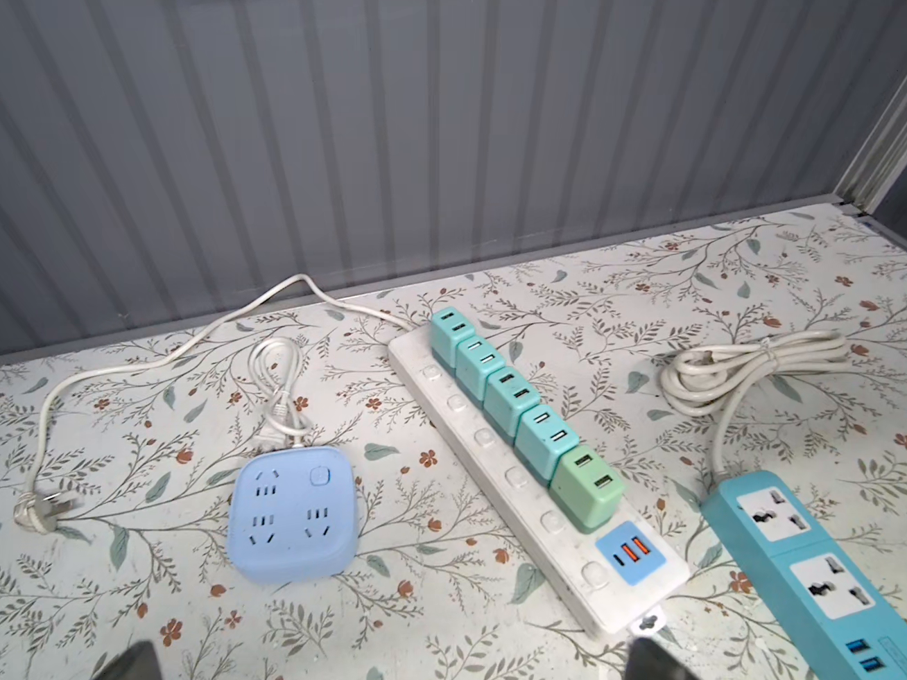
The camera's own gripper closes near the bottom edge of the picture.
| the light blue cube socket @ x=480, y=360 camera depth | 38.5 centimeters |
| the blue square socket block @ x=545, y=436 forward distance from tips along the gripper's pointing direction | 22.5 centimeters |
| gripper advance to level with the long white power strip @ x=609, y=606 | 15.2 centimeters |
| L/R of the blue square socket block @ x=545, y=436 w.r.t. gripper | right |
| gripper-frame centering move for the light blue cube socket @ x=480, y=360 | right by 7.8 centimeters, down by 5.8 centimeters |
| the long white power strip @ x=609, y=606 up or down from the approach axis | down |
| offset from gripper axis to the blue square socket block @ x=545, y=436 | right by 11.3 centimeters, down by 8.4 centimeters |
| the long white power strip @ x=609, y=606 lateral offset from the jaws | right by 14.4 centimeters |
